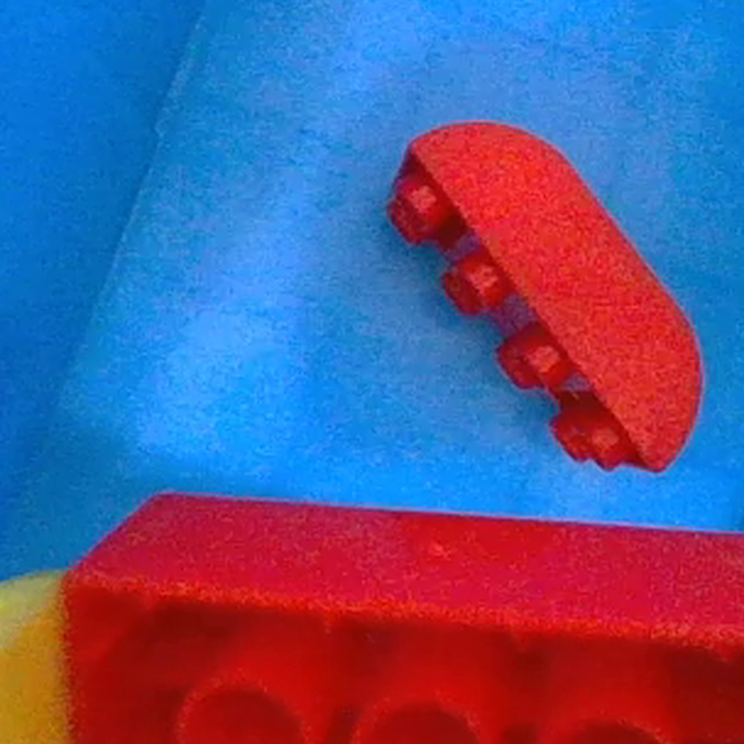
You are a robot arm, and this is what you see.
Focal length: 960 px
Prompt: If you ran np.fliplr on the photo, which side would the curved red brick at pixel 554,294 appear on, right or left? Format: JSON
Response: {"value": "left"}

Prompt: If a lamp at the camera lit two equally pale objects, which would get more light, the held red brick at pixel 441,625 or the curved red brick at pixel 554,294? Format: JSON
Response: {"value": "the held red brick"}

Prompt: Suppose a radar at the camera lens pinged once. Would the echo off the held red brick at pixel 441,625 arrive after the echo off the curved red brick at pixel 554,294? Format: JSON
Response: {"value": "no"}

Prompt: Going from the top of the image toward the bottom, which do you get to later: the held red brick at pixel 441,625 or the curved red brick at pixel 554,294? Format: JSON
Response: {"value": "the held red brick"}

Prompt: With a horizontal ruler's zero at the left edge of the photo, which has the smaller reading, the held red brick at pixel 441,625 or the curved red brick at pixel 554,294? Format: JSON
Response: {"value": "the held red brick"}

